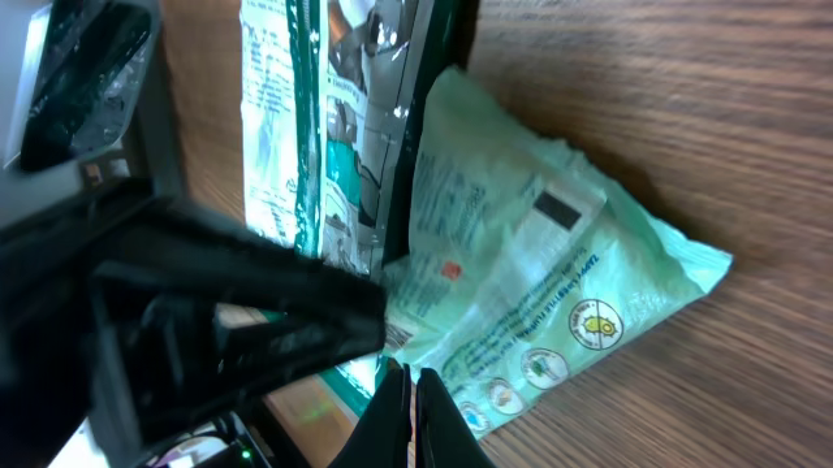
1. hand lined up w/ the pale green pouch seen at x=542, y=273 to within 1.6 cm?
No
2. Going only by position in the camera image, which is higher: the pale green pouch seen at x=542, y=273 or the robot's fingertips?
The pale green pouch seen at x=542, y=273
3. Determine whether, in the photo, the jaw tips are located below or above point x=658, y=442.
Above
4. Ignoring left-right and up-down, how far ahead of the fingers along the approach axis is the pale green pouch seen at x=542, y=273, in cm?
2.1
